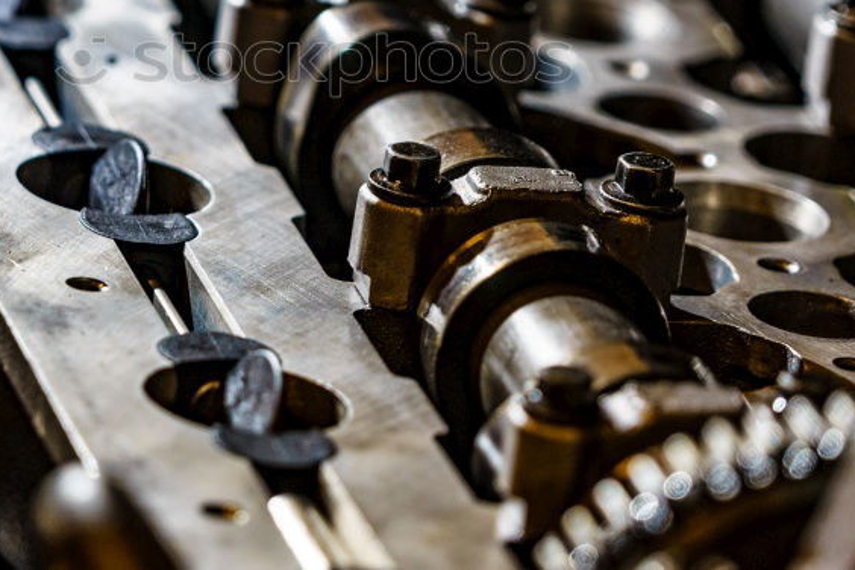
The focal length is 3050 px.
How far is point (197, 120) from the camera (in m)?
0.511
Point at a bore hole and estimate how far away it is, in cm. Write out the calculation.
Pixel: (209, 396)
Edges: (146, 384), (344, 410)
Size in pixels = √((344 - 146)² + (410 - 384)²) = 200 px
Actual size ≈ 2.8 cm
Depth = focal length × actual size / size in pixels = 3050 × 2.8 / 200 = 42.7 cm
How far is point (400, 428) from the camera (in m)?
0.424
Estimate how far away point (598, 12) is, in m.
0.607
